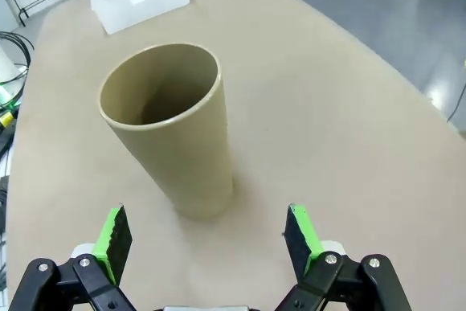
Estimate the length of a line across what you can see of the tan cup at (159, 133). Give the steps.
True span ≈ 7.5 cm
Opposite edges: (119, 137), (226, 127)
Span in pixels = √((226 - 119)² + (137 - 127)²) = 107 px
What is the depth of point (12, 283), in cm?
26.1
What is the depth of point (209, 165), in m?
0.215
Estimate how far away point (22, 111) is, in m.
0.474
